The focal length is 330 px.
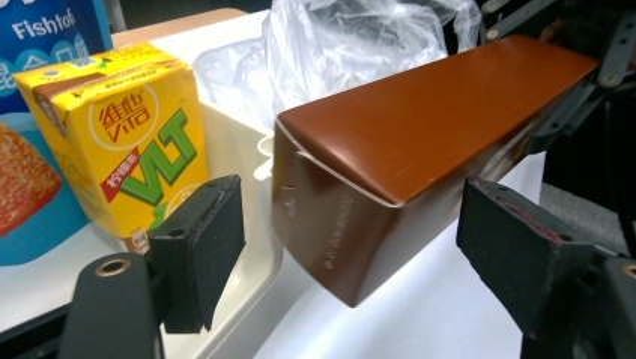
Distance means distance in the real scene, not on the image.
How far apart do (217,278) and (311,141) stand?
0.146ft

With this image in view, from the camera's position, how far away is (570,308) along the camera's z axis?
0.213 feet

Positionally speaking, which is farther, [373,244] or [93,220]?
[93,220]

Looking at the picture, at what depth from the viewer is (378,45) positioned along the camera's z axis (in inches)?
17.57

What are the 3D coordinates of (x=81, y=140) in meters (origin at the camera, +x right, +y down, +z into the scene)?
(-0.100, -0.016, 0.137)

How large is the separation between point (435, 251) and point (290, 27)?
190 mm

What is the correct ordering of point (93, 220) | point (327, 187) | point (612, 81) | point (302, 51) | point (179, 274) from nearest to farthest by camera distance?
1. point (179, 274)
2. point (327, 187)
3. point (612, 81)
4. point (93, 220)
5. point (302, 51)

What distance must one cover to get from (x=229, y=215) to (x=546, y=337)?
0.081m

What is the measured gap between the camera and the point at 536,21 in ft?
0.627

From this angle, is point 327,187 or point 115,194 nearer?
point 327,187

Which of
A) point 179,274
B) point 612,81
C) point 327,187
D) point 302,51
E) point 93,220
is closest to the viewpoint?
point 179,274

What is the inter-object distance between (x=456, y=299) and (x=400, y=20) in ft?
1.169

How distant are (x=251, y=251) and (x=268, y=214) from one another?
40mm

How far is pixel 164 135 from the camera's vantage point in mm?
174

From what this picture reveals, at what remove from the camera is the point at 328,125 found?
9.7 centimetres

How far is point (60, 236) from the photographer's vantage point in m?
0.198

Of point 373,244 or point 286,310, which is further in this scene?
point 286,310

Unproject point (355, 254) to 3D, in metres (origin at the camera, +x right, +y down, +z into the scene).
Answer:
(0.011, 0.022, 0.094)

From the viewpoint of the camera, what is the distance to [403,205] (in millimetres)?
80

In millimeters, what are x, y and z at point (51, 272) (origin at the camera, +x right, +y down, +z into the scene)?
(-152, 53, 186)

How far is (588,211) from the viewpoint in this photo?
1.355 meters

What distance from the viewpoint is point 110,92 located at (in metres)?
0.139

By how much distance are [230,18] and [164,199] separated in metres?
0.489
